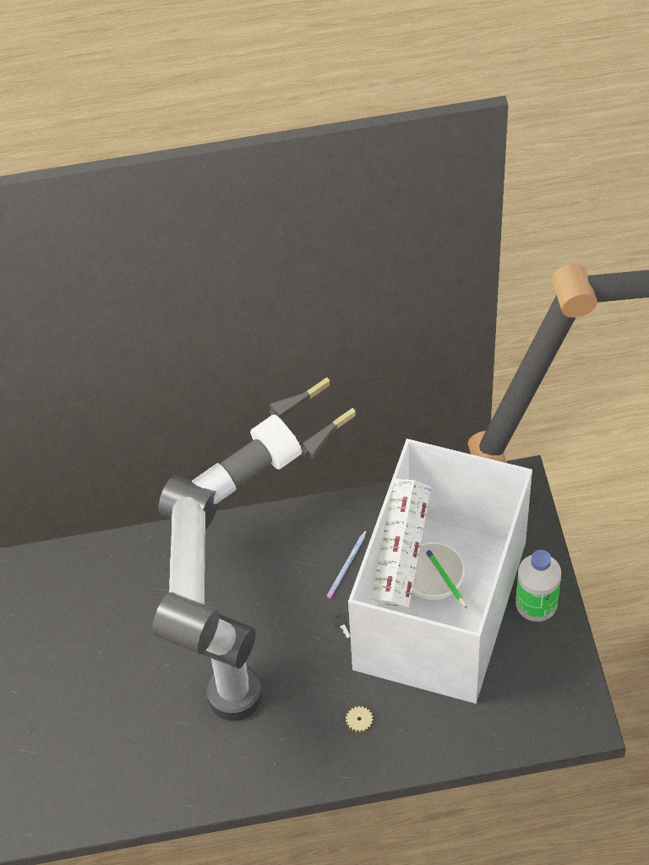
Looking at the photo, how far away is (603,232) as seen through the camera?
440.7 centimetres

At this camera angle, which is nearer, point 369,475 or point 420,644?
point 420,644

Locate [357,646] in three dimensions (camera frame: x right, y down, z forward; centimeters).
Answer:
(5.0, 32.7, 292.2)

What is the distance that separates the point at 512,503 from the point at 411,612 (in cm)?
23.6

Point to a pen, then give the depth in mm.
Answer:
[346,565], 3090 mm

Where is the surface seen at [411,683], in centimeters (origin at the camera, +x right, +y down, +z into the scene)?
(13.4, 38.9, 296.8)

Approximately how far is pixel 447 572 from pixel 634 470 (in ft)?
3.54

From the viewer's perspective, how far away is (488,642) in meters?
2.90

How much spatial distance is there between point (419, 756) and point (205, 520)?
0.48 meters

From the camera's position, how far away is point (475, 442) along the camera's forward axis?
3045mm

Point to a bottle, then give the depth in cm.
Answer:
(538, 586), 294.4 cm

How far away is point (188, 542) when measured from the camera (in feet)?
9.01

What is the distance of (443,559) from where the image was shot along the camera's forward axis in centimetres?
307.8

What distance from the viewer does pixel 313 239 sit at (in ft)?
10.51

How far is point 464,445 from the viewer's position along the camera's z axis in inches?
149.76

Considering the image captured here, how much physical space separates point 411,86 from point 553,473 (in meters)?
1.17

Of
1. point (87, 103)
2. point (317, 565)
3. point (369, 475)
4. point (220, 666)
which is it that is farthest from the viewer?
point (87, 103)

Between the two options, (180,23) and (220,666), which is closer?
(220,666)

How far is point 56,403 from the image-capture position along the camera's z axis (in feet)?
11.32
